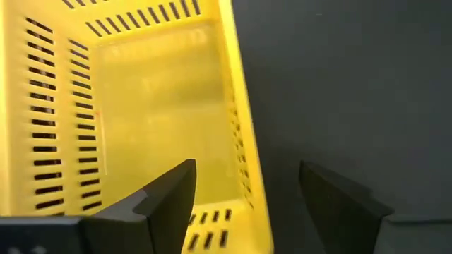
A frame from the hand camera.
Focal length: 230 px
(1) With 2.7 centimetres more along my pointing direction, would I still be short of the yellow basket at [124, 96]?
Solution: Yes.
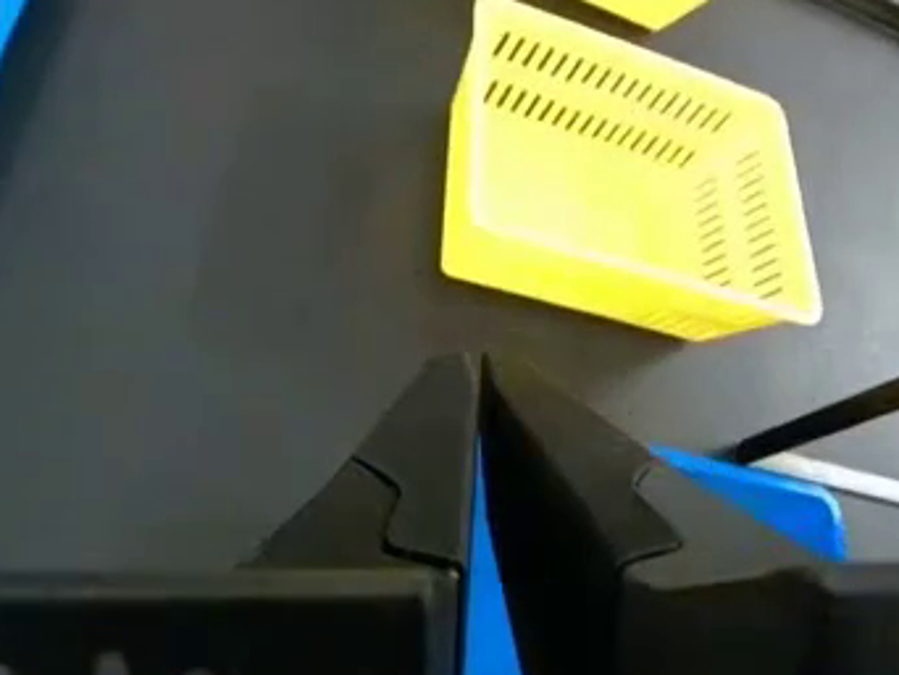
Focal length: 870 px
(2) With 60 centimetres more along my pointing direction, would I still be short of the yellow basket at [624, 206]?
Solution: No.
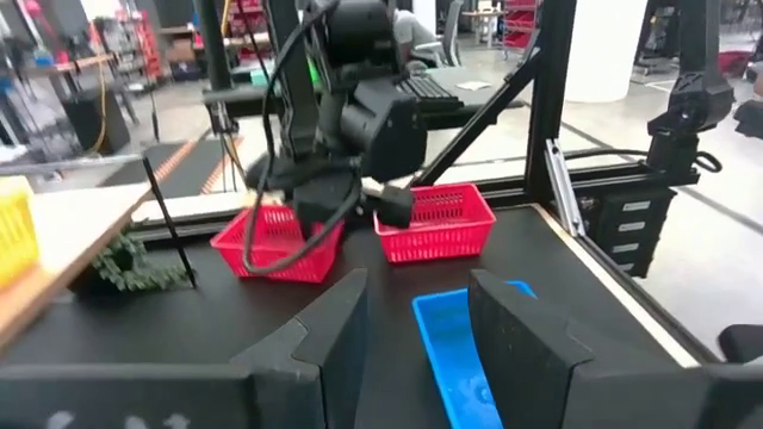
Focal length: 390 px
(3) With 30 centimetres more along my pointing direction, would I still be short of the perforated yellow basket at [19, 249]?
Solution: No.
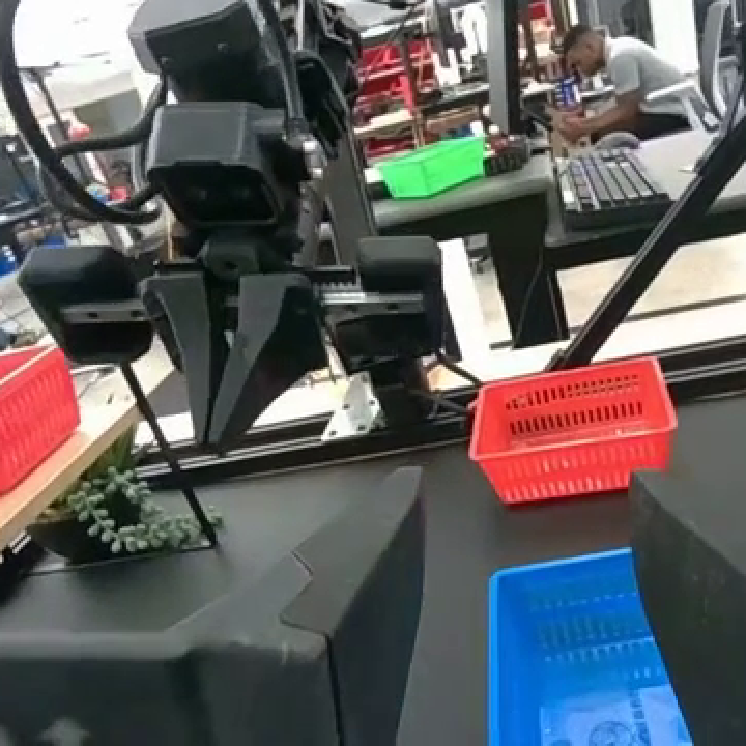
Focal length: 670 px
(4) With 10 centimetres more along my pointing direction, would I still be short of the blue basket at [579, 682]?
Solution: Yes.
